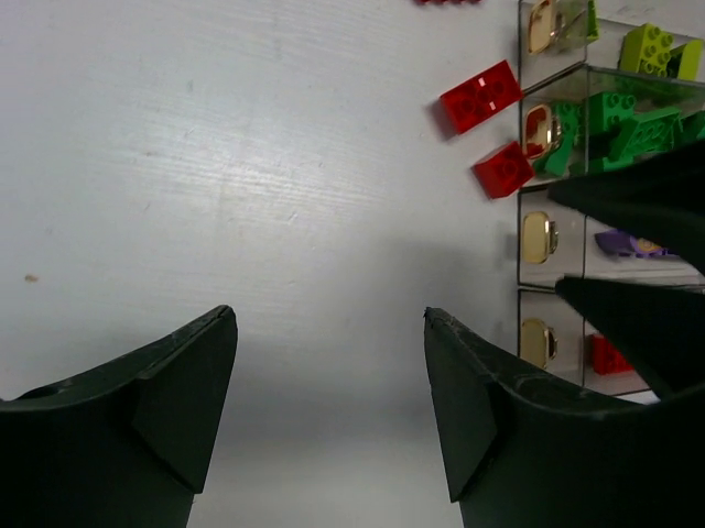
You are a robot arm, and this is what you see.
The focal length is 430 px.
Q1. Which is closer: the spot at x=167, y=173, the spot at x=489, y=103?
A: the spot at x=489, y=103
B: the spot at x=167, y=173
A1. B: the spot at x=167, y=173

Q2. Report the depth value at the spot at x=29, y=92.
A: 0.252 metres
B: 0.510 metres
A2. A: 0.252 metres

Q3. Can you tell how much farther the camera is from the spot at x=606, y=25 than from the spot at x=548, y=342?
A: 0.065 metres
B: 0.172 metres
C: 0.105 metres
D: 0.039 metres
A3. A: 0.065 metres

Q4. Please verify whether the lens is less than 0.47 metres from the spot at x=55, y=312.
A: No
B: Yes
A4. B: Yes

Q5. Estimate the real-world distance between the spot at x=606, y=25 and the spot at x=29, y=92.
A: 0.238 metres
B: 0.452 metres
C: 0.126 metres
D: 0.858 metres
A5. B: 0.452 metres

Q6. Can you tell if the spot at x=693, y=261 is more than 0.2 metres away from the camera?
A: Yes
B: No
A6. B: No

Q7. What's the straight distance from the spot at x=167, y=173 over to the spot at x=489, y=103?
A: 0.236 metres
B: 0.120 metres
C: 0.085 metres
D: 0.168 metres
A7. A: 0.236 metres

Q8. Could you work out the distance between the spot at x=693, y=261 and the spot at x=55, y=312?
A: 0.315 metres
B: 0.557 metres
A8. A: 0.315 metres

